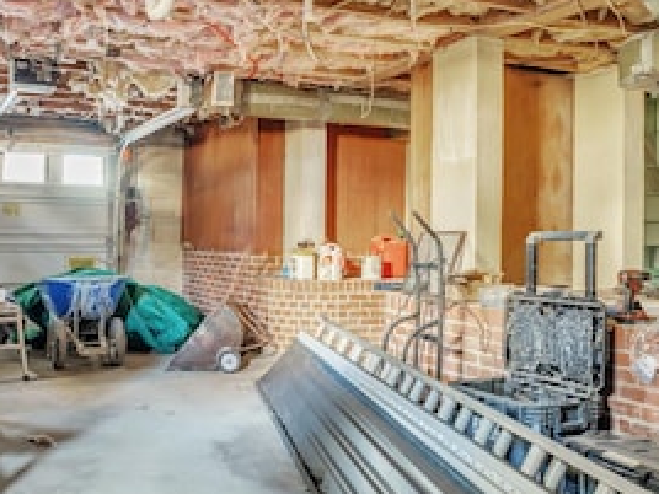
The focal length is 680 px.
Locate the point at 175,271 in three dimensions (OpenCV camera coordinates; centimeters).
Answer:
(-209, 33, 898)

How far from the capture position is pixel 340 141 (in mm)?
6979

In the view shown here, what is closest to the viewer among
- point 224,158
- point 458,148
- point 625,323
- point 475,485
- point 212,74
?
point 475,485

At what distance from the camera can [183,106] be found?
20.0ft

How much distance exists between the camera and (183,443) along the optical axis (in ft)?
12.3

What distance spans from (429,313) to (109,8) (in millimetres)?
2877

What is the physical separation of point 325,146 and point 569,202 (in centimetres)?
241

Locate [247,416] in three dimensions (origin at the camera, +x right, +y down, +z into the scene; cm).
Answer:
(-55, 110, 437)

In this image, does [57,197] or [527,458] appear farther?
[57,197]

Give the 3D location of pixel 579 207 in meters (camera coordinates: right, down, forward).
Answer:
(1.94, -0.31, 5.58)

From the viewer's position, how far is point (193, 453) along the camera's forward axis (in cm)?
360

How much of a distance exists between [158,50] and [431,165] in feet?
7.29

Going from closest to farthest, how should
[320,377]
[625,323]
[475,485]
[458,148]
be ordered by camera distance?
1. [475,485]
2. [625,323]
3. [320,377]
4. [458,148]

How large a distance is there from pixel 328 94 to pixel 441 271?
9.62ft

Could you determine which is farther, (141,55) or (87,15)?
(141,55)

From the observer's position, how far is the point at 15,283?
8.43 m

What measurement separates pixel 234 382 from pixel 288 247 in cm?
194

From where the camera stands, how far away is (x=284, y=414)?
13.8 ft

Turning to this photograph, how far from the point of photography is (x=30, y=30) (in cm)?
446

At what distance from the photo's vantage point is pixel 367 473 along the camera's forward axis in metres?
2.71

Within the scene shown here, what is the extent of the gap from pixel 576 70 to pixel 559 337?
2910 mm

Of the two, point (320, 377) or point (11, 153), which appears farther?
point (11, 153)

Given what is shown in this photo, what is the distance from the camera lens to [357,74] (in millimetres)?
5934
